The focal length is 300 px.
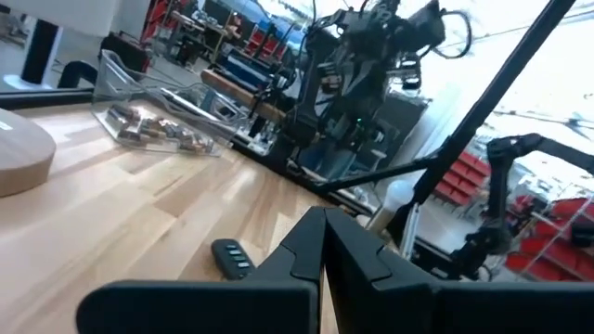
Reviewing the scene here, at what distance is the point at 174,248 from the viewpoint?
1.144ft

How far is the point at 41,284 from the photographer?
0.239m

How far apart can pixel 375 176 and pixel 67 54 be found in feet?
12.313

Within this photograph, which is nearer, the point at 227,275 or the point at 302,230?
the point at 302,230

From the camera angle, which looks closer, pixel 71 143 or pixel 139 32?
pixel 71 143

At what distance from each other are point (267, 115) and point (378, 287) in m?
1.801

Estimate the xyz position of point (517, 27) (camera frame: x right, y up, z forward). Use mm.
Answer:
(3060, 1992, 4159)

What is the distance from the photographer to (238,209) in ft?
1.668

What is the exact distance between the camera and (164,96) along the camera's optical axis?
781 millimetres

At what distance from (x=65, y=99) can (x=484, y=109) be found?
851mm

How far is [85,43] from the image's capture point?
3.640 metres

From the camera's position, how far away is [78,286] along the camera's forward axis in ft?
0.828

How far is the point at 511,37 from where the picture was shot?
13.943ft

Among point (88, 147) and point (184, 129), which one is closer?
point (88, 147)

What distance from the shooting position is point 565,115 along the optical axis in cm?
362.4

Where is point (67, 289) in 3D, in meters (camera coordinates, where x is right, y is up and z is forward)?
(-0.191, -0.099, 0.245)

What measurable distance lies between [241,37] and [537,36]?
455.6cm
